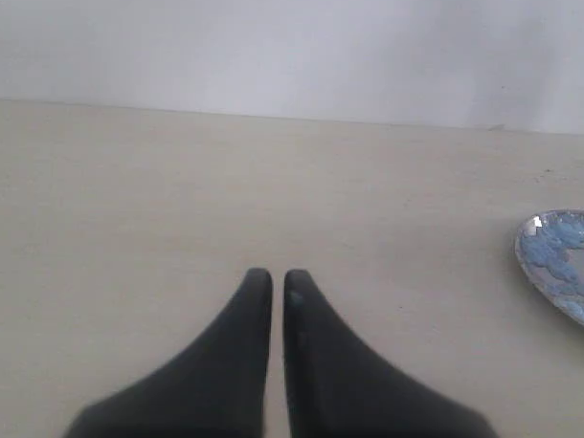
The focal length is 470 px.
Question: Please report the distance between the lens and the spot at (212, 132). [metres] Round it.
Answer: 0.59 metres

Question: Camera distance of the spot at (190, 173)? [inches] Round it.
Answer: 20 inches

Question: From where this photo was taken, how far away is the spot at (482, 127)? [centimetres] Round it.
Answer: 67 centimetres

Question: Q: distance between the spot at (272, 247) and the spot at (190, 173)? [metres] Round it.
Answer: 0.15 metres

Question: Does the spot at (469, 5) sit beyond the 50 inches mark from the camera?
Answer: nope

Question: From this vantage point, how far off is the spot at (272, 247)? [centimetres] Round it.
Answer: 41 centimetres

